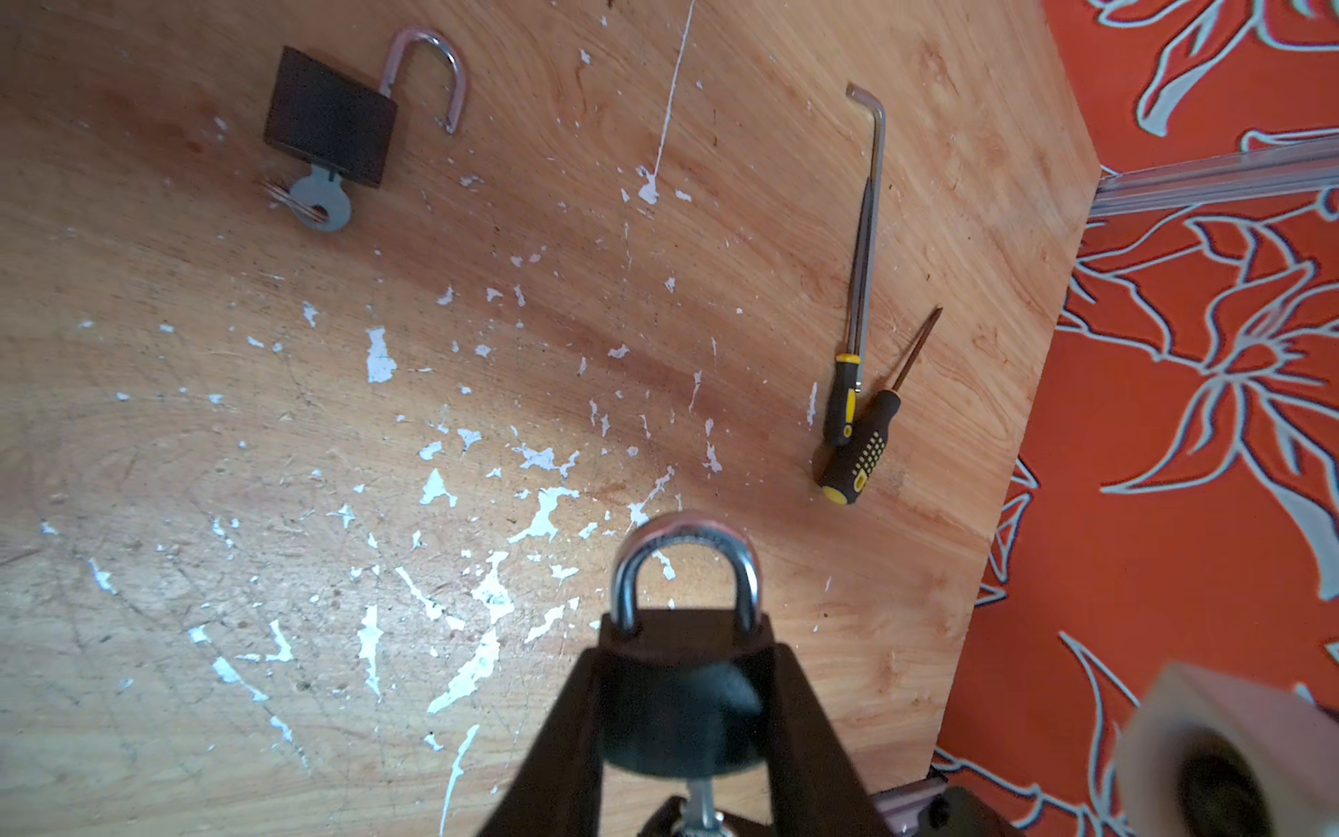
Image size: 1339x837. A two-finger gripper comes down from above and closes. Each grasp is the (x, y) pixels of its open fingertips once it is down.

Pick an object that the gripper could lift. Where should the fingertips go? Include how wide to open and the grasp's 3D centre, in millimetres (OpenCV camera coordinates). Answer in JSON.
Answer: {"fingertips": [[224, 110], [416, 193]], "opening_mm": 54, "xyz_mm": [-121, -80, 162]}

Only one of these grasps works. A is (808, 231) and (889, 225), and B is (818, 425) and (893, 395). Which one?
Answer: B

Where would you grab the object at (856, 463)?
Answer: [[819, 428], [890, 381]]

